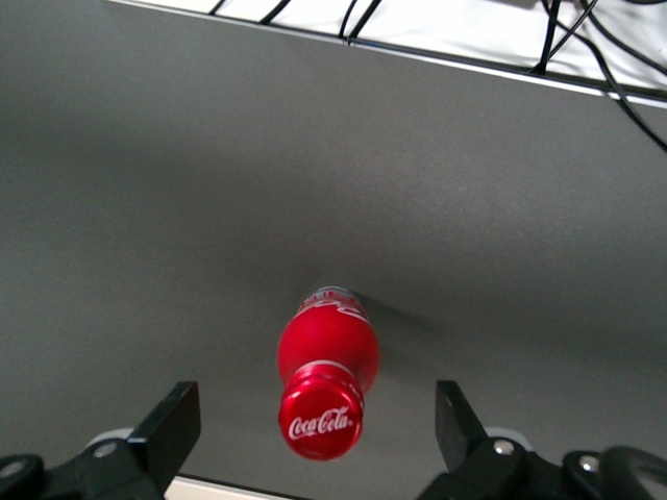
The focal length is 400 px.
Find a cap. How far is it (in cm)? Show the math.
Location: (320, 416)
Edge pixels: (318, 460), (323, 361)
Size in pixels = sqrt((323 - 318)^2 + (460 - 361)^2) = 99 px
Actual size ≈ 3.4 cm
Depth = focal length * actual size / size in pixels = 400 * 3.4 / 99 = 13.7 cm
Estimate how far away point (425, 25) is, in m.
0.296
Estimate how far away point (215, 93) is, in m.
0.301
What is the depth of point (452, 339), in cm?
31.2
